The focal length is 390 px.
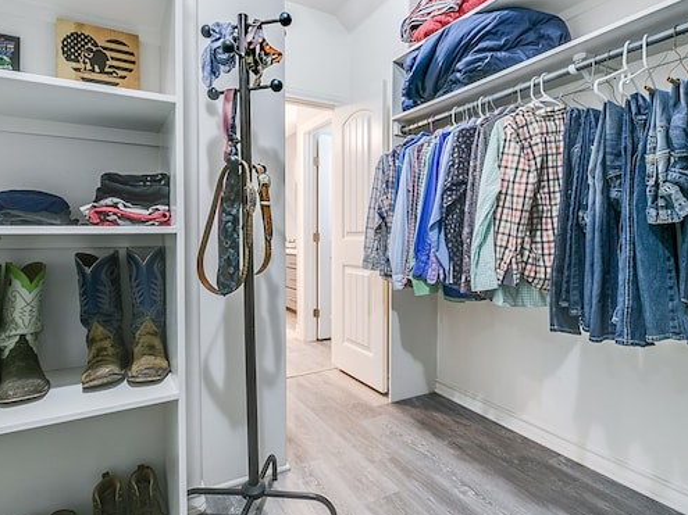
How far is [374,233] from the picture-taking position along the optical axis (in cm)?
206

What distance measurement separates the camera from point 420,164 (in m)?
1.80

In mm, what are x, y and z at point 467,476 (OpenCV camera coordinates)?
(501, 895, 1680)

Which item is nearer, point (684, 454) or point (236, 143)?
point (236, 143)

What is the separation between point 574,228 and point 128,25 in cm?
156

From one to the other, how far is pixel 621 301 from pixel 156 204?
1317 millimetres

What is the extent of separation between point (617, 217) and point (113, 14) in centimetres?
165

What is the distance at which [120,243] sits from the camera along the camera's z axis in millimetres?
1242

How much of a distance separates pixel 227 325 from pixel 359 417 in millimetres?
1106

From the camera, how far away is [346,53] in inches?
111

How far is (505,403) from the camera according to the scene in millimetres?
2123

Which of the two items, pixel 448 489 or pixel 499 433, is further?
pixel 499 433

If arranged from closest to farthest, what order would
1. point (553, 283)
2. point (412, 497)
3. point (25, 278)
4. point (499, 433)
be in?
1. point (25, 278)
2. point (553, 283)
3. point (412, 497)
4. point (499, 433)

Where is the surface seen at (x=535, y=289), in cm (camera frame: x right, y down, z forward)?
(68, 11, 144)

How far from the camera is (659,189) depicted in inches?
40.8

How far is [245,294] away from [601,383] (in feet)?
4.96

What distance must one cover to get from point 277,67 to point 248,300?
3.19ft

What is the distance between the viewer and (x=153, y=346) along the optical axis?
1.11 metres

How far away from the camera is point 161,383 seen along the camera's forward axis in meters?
1.06

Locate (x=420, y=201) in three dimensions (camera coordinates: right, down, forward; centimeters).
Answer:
(33, -25, 175)

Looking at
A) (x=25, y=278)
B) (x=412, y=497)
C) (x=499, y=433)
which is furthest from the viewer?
(x=499, y=433)

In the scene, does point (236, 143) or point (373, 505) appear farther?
point (373, 505)

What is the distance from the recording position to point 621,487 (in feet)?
5.33
